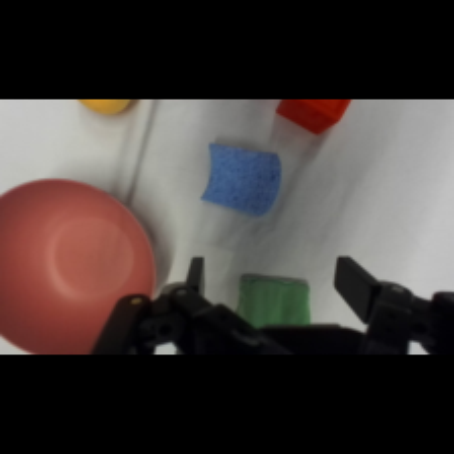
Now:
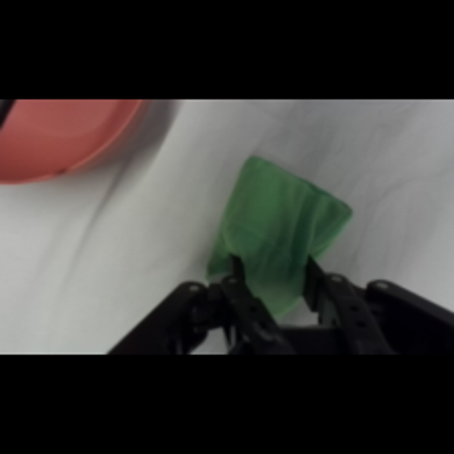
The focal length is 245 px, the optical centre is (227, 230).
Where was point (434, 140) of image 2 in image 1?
[348, 242]
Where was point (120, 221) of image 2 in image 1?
hidden
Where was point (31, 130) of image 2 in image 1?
[86, 296]
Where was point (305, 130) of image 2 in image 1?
[258, 256]
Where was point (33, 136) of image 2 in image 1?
[88, 300]
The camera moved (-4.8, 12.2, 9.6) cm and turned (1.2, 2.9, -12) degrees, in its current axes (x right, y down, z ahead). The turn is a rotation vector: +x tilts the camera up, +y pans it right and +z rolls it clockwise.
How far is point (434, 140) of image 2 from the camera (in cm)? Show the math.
Same point in image 1: (348, 242)
Lens distortion: small
Without the rotation = (348, 242) rotated by (-1.2, -2.9, 12) degrees = (328, 270)
Shift in y = 270 − 140 = 130 px
Pixels from centre = 270 − 230 = 40 px
Depth = (focal length × move down − pixels from centre × move ahead) ÷ shift = (245 × 12.2 − 40 × 9.6) ÷ 130 = (2989 − 384) ÷ 130 = 2605 ÷ 130 = 20.0 cm
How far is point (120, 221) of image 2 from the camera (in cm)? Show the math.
Same point in image 1: hidden, so can't triangulate
Estimated depth ≈ 19.7 cm
